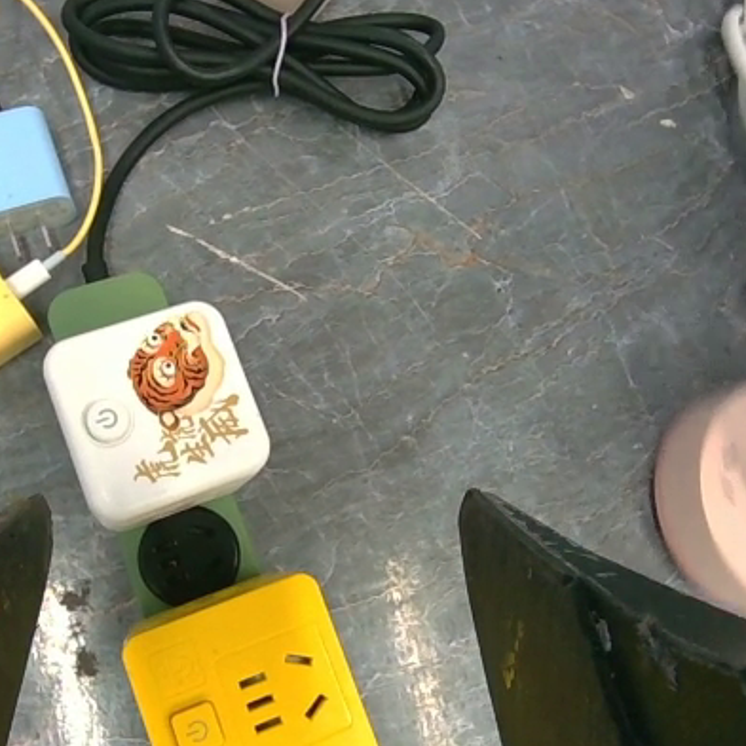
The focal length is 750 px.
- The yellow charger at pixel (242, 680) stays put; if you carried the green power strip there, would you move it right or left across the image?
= right
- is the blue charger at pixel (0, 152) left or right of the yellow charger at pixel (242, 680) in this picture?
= left
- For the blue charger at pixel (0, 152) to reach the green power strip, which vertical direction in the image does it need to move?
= down
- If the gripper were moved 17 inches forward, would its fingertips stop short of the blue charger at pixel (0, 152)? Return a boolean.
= false
